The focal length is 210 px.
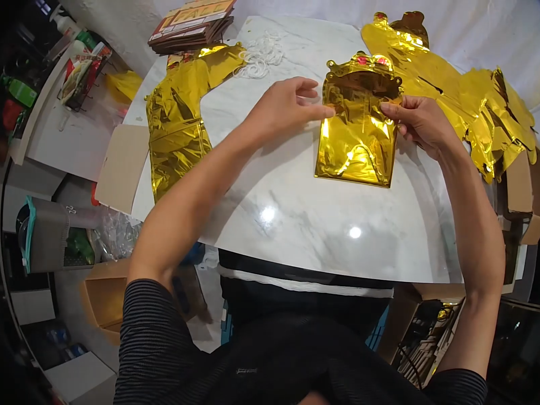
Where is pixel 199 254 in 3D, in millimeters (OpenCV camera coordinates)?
(-351, 255, 966)

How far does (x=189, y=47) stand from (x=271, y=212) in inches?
18.53

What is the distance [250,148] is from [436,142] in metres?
0.262

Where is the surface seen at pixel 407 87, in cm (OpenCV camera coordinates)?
(29.1, -24.9, 32.3)

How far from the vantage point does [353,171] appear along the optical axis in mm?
312

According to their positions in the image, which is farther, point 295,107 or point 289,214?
point 289,214

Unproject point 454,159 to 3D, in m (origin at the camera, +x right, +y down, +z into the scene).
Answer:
(0.250, -0.057, 0.195)

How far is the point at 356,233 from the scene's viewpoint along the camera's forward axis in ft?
1.012

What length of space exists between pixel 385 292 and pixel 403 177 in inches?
13.13

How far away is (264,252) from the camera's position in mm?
325

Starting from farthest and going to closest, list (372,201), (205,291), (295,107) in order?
1. (205,291)
2. (372,201)
3. (295,107)

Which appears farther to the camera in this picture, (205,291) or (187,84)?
(205,291)

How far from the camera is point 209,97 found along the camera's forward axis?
0.377 meters

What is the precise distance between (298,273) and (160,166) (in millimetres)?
387

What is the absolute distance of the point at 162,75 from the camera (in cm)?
41.5

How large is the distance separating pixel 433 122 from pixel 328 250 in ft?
0.824

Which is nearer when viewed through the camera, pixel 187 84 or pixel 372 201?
pixel 372 201

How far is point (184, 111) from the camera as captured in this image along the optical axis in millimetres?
381

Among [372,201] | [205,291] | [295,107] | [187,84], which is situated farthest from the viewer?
[205,291]

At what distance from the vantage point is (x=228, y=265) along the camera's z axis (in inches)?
19.28

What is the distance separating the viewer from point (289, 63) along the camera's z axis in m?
0.369

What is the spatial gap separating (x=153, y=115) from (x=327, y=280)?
22.20 inches

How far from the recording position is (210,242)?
336mm
